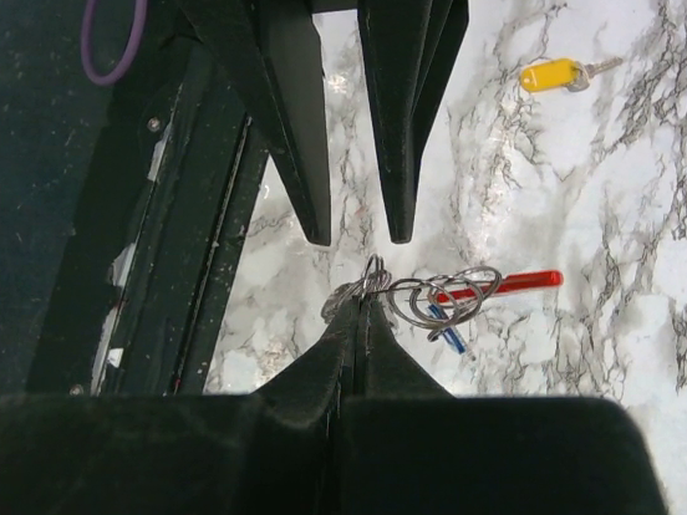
Is the yellow tag at (555, 74) right of the gripper or left of it?
=> Right.
How far in front of the end effector tip, along its axis, is the yellow tag at (555, 74)? A rough figure will do.
=> 30 cm.
